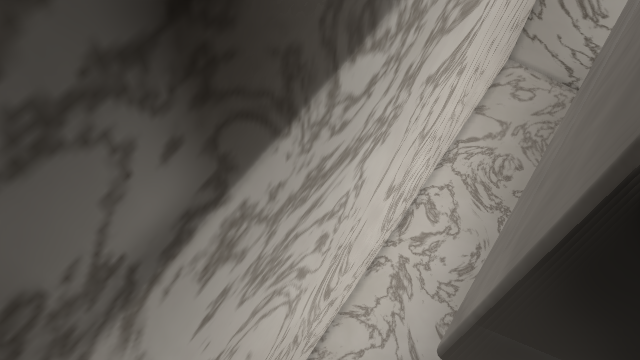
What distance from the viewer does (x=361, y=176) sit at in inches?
60.60

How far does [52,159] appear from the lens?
44.4 centimetres

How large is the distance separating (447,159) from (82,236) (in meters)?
2.970

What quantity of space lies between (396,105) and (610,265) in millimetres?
1239

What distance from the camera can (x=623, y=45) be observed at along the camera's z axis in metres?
0.432

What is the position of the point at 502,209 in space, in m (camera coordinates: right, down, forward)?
(1.102, 0.178, 3.128)

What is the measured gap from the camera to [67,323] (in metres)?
0.593

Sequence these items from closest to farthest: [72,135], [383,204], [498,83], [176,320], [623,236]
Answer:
[623,236] → [72,135] → [176,320] → [383,204] → [498,83]

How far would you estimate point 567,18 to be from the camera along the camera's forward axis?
10.771 feet

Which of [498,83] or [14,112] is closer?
[14,112]

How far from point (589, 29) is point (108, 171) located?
11.353 ft

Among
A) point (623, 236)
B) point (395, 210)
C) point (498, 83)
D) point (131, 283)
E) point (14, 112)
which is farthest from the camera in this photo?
point (498, 83)

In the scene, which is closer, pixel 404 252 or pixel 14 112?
pixel 14 112

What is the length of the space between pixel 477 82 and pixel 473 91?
2.78 inches

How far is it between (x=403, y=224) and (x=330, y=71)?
7.427ft

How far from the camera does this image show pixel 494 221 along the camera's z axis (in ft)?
10.121

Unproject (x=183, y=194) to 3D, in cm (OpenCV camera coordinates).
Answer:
(-17.7, 1.9, 67.1)

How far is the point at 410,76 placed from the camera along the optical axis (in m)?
1.421

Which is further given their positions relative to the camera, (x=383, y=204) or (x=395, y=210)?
(x=395, y=210)

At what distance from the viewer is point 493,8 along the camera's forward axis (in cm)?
203.7

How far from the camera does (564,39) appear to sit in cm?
340.0

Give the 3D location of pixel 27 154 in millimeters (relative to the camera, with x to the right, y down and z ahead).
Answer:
(-236, -21, 418)

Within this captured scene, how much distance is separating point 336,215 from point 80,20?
1170 millimetres
